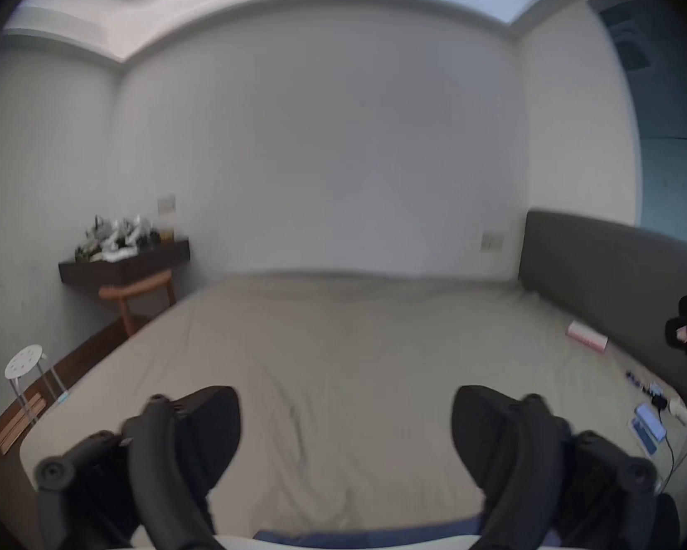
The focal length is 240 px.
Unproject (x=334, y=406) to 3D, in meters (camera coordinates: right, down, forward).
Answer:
(-0.022, 0.300, 0.484)

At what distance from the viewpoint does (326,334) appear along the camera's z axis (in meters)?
0.792

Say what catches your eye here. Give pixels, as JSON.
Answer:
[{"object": "dark padded headboard", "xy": [601, 276]}, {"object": "dark shelf", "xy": [124, 262]}, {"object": "white round stool", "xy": [22, 367]}]

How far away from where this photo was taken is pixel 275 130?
3.841ft

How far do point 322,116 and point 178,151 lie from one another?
0.990m

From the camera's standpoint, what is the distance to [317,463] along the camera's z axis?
0.340m

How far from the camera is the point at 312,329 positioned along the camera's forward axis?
0.821 meters

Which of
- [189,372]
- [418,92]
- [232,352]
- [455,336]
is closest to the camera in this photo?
[189,372]

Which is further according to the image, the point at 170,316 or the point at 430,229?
the point at 430,229

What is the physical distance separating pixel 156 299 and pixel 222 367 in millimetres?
1327

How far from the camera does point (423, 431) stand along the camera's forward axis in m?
0.407

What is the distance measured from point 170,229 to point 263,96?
3.530 ft

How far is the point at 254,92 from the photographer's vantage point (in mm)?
1087

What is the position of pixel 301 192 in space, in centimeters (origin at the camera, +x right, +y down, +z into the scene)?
(-23.9, -46.9, 128.1)

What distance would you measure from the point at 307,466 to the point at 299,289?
919 millimetres

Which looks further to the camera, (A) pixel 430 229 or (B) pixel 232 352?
(A) pixel 430 229

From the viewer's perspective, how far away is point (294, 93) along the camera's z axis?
109.8cm

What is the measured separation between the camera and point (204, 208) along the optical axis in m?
1.306
